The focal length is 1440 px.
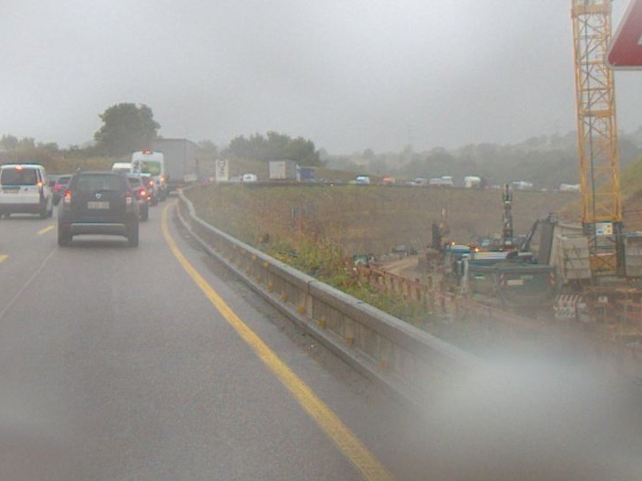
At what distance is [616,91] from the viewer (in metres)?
7.71

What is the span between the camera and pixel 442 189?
25.2 ft

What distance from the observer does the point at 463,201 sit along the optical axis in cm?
766

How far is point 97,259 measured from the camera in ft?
86.6

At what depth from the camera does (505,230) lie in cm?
773

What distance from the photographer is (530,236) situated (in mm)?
7599

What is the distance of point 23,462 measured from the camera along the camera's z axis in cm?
783

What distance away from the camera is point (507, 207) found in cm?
772
